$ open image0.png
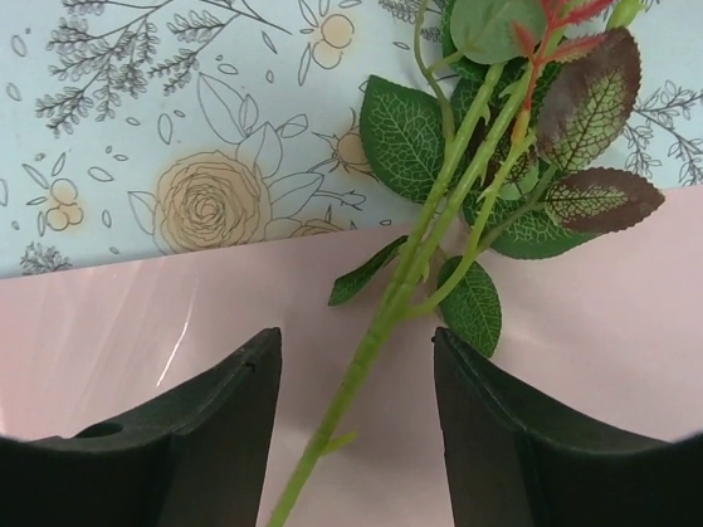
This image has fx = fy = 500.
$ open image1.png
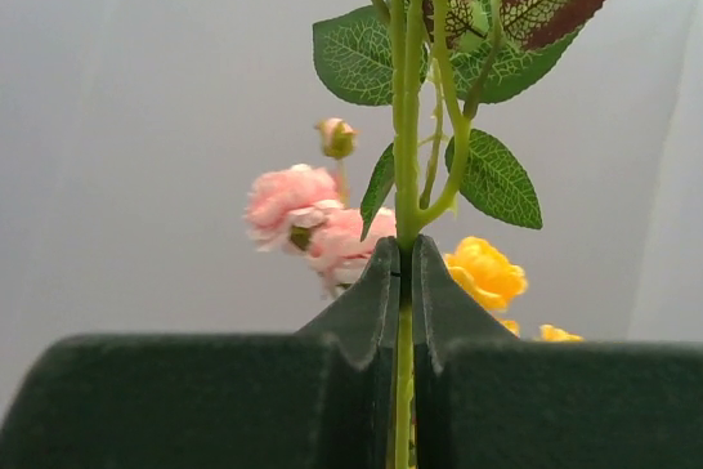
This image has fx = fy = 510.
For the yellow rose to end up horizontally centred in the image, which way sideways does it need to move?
left
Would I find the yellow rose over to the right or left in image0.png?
left
